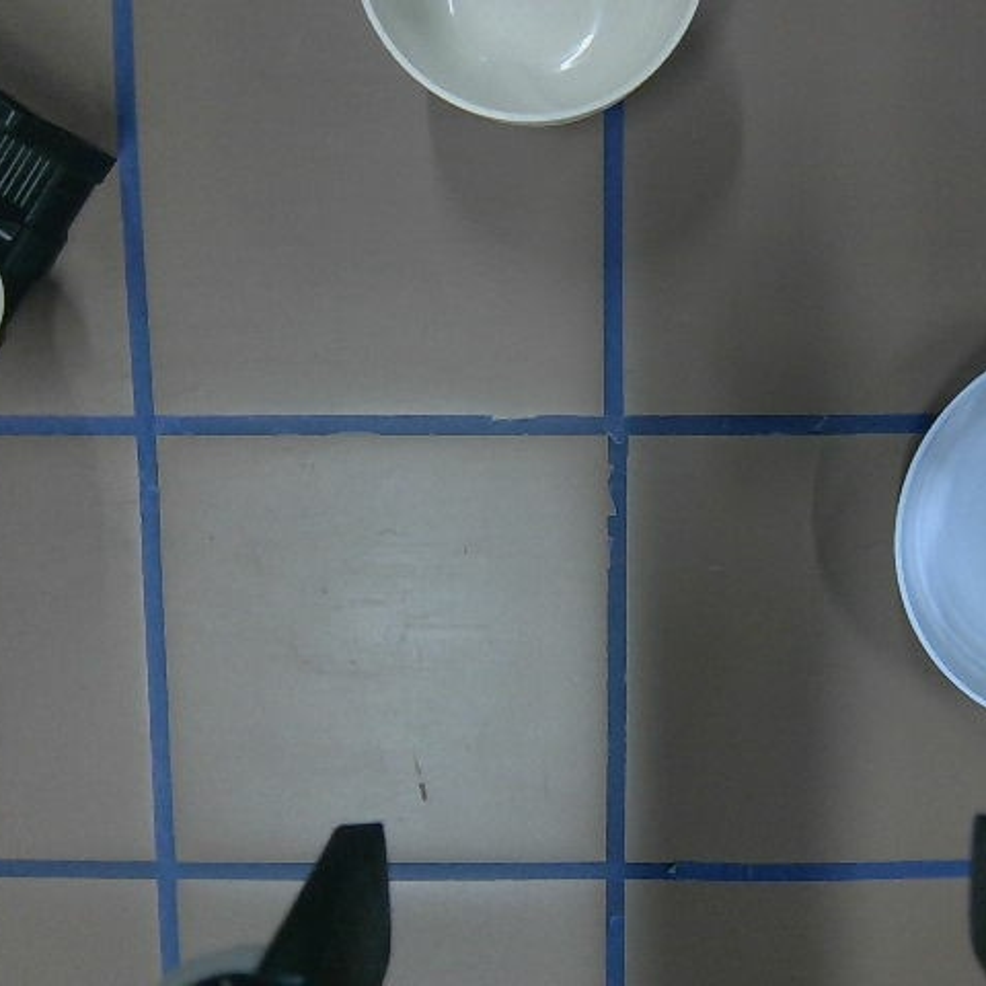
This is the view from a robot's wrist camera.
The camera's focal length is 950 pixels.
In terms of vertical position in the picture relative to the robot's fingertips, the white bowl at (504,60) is further up.
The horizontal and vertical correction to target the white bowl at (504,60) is 60 millimeters to the left and 231 millimeters up.
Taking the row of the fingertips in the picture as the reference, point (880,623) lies above it.
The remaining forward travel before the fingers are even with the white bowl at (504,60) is 321 millimeters.
